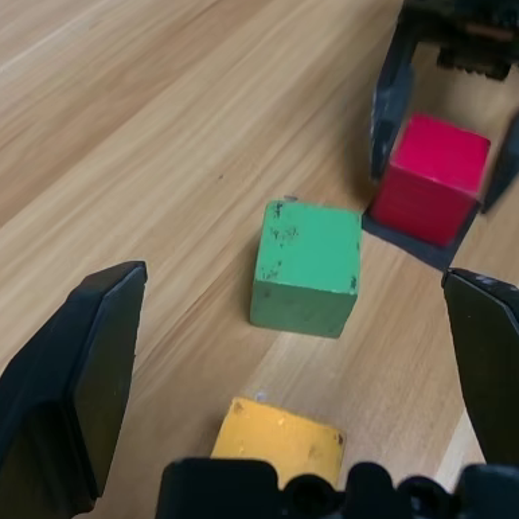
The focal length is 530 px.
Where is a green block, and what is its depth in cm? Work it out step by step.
Pixel: (307, 269)
Endpoints: (298, 331), (319, 206)
Span in pixels = sqrt((319 - 298)^2 + (331 - 206)^2) = 127 px
Real span ≈ 5.2 cm
Distance from the camera = focal length * real span / span in pixels = 530 * 5.2 / 127 = 21.7 cm
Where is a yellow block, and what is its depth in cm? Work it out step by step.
Pixel: (301, 445)
Endpoints: (222, 427), (339, 468)
Span in pixels = sqrt((339 - 222)^2 + (468 - 427)^2) = 124 px
Real span ≈ 3.7 cm
Distance from the camera = focal length * real span / span in pixels = 530 * 3.7 / 124 = 15.8 cm
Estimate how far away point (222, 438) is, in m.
0.162
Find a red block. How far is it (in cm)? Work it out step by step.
Pixel: (432, 176)
Endpoints: (412, 236), (453, 127)
Span in pixels = sqrt((453 - 412)^2 + (236 - 127)^2) = 116 px
Real span ≈ 5.3 cm
Distance from the camera = focal length * real span / span in pixels = 530 * 5.3 / 116 = 24.2 cm
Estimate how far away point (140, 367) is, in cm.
21.3
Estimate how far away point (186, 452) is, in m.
0.195
